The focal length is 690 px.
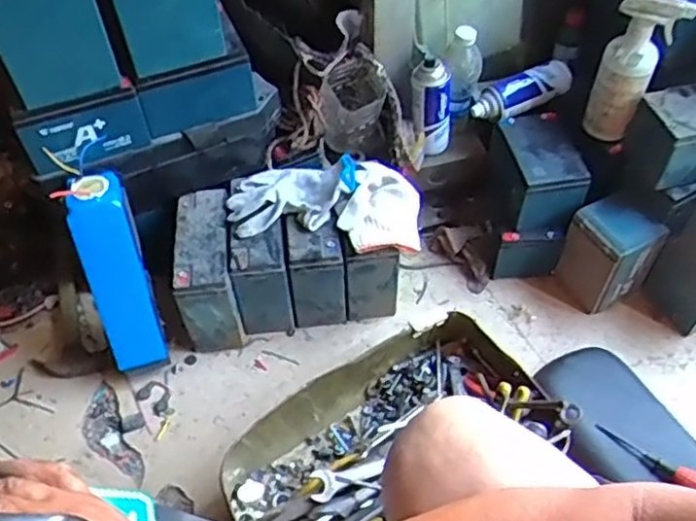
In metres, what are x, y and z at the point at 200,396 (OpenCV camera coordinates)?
(-0.214, 0.197, 1.004)

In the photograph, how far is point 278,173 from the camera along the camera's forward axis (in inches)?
39.96

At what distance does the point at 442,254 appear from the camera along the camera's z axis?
111.9 centimetres

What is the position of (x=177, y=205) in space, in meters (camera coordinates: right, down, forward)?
(-0.249, -0.080, 1.005)

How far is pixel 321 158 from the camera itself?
3.557 ft

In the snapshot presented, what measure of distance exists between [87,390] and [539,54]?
0.86 meters

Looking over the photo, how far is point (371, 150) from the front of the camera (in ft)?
3.45

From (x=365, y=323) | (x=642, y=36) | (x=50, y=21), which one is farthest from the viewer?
(x=365, y=323)

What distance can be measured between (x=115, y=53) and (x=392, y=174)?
39.2 cm

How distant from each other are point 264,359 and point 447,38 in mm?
543

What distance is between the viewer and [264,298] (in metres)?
1.00

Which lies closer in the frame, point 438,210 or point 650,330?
point 650,330

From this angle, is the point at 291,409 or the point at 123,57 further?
the point at 291,409

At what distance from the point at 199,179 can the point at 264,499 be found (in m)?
0.45

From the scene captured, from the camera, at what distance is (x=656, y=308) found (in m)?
1.02

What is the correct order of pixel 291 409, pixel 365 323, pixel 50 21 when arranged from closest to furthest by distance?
1. pixel 50 21
2. pixel 291 409
3. pixel 365 323

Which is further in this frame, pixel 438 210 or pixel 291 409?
pixel 438 210

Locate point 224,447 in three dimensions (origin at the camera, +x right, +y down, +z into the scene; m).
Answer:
(-0.172, 0.259, 0.955)

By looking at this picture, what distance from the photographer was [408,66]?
1028 millimetres

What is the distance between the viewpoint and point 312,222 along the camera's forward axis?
95.7cm

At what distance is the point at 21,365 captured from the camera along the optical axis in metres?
1.04

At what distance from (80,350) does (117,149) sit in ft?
1.07

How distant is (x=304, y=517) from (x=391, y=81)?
608 mm
